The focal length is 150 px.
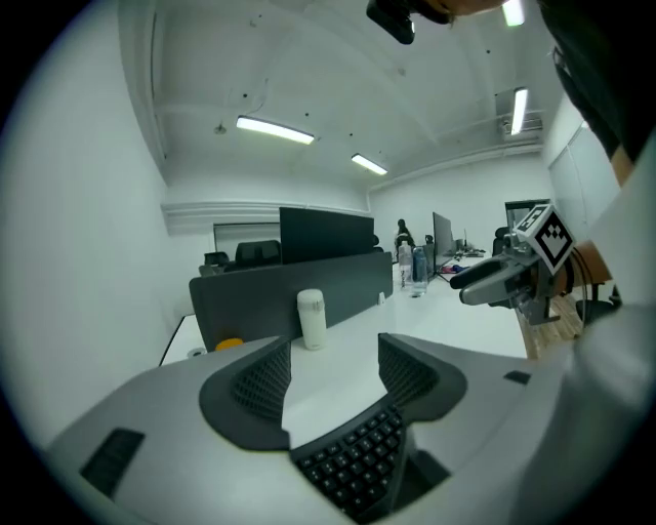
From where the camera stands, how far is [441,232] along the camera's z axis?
882mm

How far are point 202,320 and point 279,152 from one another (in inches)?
135.87

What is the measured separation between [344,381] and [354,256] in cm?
41.4

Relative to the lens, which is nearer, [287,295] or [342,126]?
[287,295]

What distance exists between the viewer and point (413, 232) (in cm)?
361.6

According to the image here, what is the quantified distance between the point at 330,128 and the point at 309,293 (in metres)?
3.194

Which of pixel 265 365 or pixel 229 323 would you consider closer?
pixel 265 365

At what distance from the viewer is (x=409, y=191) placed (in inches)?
139.10

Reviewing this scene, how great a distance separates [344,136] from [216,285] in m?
3.445

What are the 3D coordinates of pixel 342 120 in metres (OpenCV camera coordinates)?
(0.220, -2.486, 2.163)

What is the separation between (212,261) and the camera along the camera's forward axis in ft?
5.624

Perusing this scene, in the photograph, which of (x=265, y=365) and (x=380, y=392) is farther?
(x=380, y=392)

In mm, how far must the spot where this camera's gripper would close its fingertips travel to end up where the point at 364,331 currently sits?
424

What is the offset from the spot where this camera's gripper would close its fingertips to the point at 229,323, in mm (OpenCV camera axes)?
(-255, 99, 213)

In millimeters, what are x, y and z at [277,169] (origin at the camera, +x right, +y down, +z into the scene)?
(-1124, -1943, 2903)

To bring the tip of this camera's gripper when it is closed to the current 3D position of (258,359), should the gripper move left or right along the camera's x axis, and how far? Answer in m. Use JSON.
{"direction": "left", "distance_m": 0.041}

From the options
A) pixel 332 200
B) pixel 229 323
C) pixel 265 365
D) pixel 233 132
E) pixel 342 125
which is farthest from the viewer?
pixel 332 200

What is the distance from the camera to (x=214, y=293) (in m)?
0.306

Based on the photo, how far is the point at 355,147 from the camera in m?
2.898

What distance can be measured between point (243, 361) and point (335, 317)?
0.508 metres

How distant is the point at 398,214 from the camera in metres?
3.852

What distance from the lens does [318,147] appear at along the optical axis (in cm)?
278.0

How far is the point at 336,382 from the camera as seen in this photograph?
0.919ft

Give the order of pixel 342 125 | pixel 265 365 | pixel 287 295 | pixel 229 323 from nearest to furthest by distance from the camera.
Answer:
1. pixel 265 365
2. pixel 229 323
3. pixel 287 295
4. pixel 342 125

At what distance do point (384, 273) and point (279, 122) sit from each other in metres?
2.955

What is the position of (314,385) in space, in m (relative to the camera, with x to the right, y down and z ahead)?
(-0.034, 0.264, 0.277)

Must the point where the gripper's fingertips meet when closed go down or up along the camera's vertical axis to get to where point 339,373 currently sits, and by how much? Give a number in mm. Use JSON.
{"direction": "down", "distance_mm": 204}
